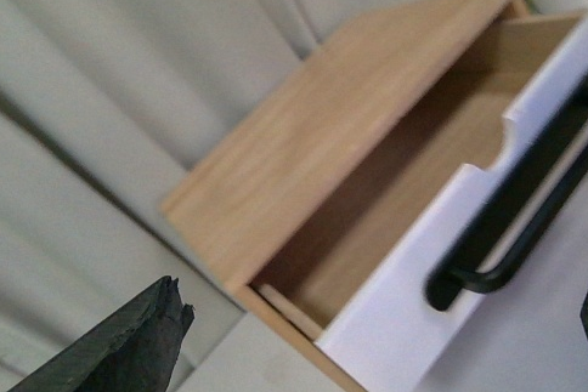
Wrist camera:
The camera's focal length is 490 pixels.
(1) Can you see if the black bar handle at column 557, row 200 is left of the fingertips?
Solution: Nope.
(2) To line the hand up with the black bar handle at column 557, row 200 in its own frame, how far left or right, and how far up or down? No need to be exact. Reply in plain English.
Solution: Aligning the claw with the black bar handle at column 557, row 200 in the gripper's frame takes 12 cm to the right and 7 cm down.
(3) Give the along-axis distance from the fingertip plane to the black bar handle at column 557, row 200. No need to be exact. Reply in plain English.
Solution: Moving straight along its axis, the tool tip reaches the level of the black bar handle at column 557, row 200 after 17 cm.
